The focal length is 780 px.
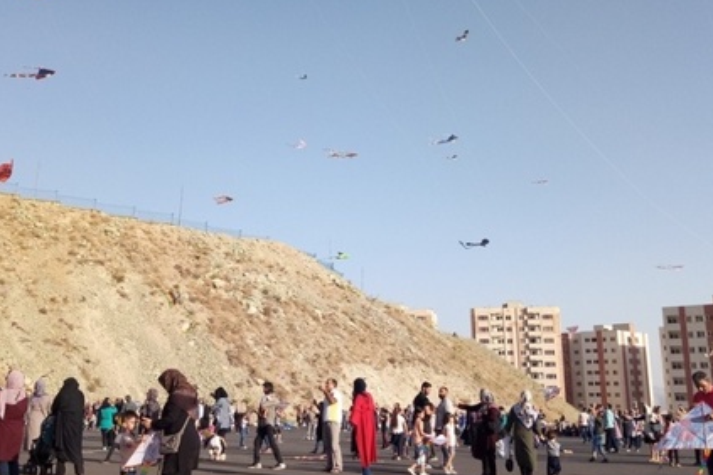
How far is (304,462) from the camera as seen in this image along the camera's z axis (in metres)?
20.5

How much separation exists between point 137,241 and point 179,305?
8579 millimetres

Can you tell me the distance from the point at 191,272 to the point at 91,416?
2380 cm

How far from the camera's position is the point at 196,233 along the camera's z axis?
70175 millimetres

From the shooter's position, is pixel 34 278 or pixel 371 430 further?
pixel 34 278

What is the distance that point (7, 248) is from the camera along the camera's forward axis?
178 ft

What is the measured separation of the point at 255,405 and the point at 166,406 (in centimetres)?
4250

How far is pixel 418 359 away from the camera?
68.5m

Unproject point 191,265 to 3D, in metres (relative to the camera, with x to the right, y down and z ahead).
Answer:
(-13.69, 2.31, 64.10)

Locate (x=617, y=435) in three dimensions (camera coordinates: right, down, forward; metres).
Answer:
(9.37, 7.11, 29.01)

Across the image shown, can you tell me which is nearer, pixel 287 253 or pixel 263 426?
pixel 263 426

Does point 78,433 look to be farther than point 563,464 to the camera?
No

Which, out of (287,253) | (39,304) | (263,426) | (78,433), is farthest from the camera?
(287,253)

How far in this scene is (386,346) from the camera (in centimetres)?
6730

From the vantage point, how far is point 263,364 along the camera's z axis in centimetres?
5604

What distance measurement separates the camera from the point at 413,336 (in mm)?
74657

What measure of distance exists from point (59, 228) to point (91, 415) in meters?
24.0

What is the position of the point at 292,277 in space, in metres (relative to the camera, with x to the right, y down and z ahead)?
(-5.89, 3.61, 71.33)

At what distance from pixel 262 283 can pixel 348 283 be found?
1418 centimetres

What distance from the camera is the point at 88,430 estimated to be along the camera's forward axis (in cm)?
3690

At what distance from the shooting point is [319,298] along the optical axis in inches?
2756

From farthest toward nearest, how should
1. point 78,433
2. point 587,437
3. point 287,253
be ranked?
point 287,253 → point 587,437 → point 78,433

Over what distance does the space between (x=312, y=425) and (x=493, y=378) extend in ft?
136
